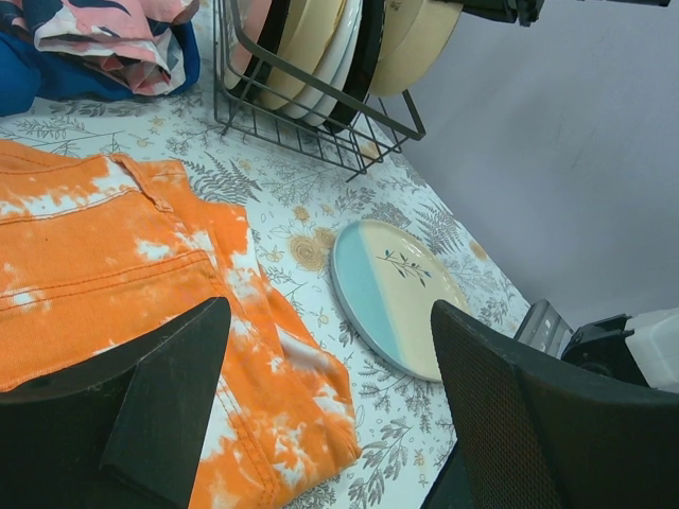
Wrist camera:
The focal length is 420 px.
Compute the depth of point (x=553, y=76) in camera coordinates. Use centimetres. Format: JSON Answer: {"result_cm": 61.1}
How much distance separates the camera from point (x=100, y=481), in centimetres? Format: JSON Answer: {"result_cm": 7.1}
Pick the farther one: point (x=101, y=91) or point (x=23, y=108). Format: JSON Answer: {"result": "point (x=101, y=91)"}
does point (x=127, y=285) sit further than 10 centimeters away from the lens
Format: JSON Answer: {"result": true}
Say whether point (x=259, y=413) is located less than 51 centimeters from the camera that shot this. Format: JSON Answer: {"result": true}
